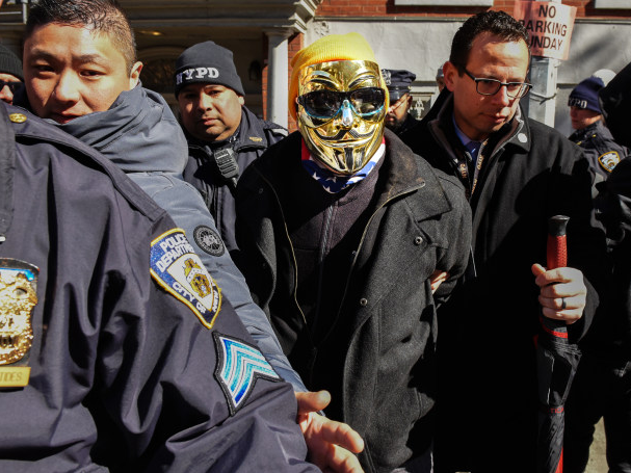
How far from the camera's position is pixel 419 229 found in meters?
2.11

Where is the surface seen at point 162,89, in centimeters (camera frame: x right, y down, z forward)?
(-248, -238, 1047)

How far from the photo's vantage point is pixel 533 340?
245cm

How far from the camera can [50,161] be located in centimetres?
101

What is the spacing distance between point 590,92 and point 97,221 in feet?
15.3

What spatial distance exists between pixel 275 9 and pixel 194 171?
20.7 ft

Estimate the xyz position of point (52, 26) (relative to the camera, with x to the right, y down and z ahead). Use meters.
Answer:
(-0.69, -0.56, 1.71)

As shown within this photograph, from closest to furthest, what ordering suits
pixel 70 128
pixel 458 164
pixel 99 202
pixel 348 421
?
pixel 99 202 → pixel 70 128 → pixel 348 421 → pixel 458 164

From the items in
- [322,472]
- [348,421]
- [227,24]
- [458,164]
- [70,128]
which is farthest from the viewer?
[227,24]

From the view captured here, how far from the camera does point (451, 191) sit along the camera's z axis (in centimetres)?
223

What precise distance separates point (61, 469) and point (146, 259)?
339 millimetres

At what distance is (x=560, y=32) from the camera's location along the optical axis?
3.84m

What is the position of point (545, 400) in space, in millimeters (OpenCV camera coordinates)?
(822, 587, 2275)

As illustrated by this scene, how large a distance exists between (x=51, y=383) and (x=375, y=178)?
60.0 inches

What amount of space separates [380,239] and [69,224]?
1.25 metres

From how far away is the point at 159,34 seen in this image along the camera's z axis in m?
10.1

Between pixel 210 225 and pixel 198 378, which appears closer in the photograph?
pixel 198 378

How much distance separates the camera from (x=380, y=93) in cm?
227

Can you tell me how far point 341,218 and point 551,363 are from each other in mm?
893

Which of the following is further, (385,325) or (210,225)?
(385,325)

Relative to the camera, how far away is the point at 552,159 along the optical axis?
2.47 m

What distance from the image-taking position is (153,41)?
1033 centimetres

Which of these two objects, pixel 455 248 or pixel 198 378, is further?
pixel 455 248
